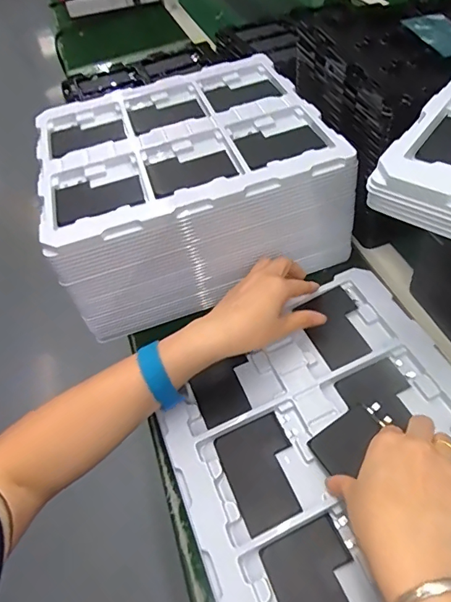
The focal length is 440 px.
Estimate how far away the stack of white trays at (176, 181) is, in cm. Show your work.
Edges: (40, 242), (356, 152)
Actual span ≈ 41.2 cm
Apparent span = √((356 − 40)² + (242 − 152)²) = 329 px
Depth = focal length × actual span ÷ apparent span = 440 × 41.2 ÷ 329 = 55.1 cm
